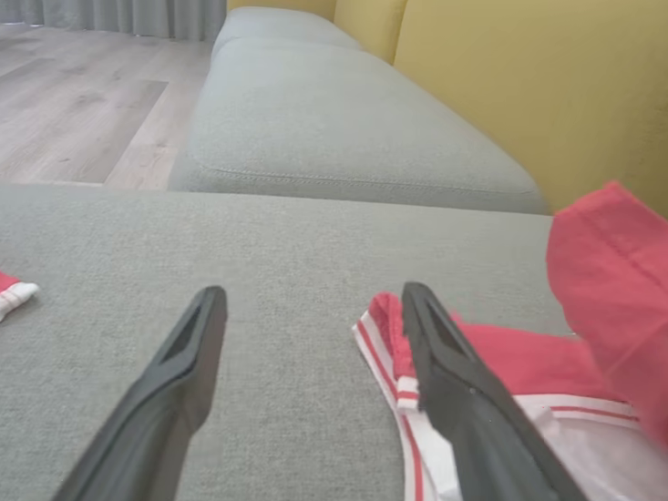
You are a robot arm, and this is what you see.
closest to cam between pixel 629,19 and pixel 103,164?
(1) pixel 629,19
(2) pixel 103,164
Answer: 1
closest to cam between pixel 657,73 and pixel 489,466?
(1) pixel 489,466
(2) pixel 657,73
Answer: 1
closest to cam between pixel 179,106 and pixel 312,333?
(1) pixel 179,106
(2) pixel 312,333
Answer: 2
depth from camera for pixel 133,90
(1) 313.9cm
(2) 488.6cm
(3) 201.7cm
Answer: 3
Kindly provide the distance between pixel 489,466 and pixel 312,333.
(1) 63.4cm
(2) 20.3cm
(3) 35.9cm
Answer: 2
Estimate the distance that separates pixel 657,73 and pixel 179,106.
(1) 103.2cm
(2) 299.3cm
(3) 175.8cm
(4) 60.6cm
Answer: 3
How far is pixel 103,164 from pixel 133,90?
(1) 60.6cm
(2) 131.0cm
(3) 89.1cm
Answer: 3
